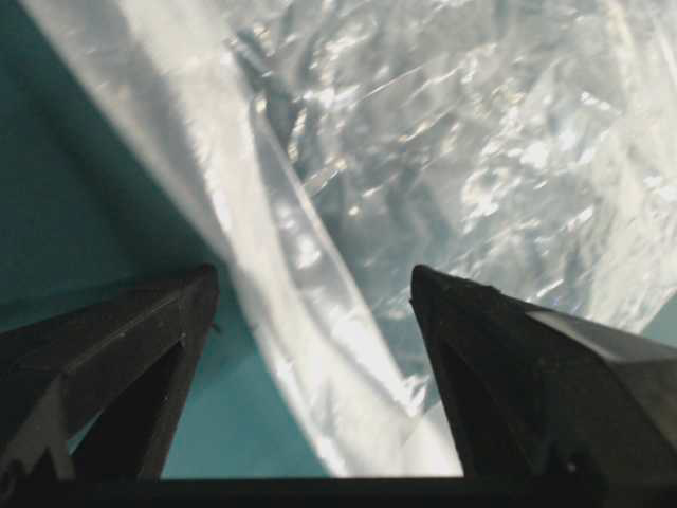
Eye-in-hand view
1. Estimate how far from the lens pixel column 384, row 118 is. Roughly is fine.
18 cm
2. Would you say pixel column 258, row 404 lies more than 10 cm from where the camera is?
yes
3. Pixel column 70, row 67 is less than 20 cm from camera, true?
yes
4. Which is closer to where the photo was taken from, pixel column 496, row 29 or pixel column 319, row 78?
pixel column 319, row 78
5. Where along the depth axis is pixel column 130, row 466, counting from the camera? Roughly is fine.
12 cm
6. how far apart pixel column 496, row 29 and pixel column 70, row 67
Roughly is fine.
13 cm
7. Please report the distance between the lens and pixel column 525, row 215. Roughly is fine.
21 cm
